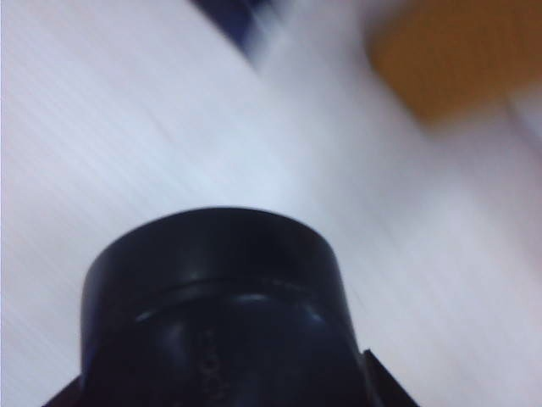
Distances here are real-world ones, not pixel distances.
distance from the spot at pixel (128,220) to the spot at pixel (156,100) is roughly 0.062 metres
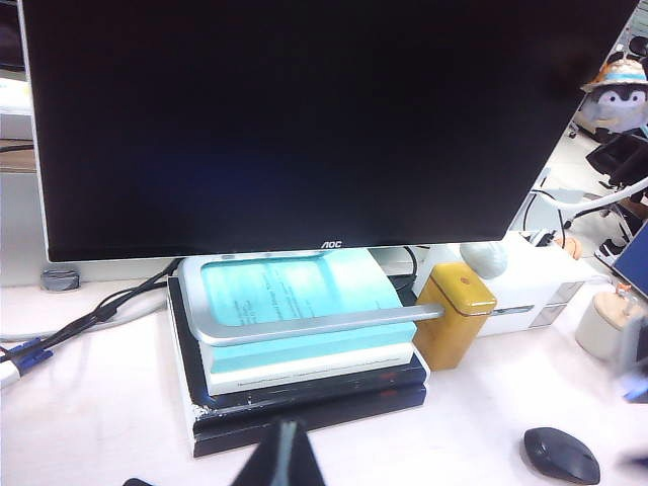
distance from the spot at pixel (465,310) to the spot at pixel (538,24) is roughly 0.329 metres
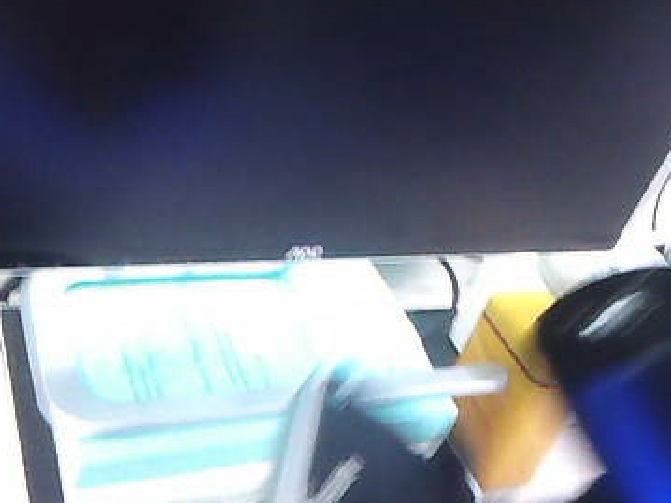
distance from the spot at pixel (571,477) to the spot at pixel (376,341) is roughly 0.225 metres
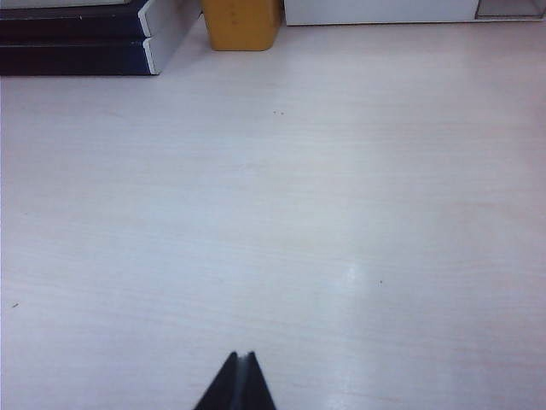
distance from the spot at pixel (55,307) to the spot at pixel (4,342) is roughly 0.026 metres
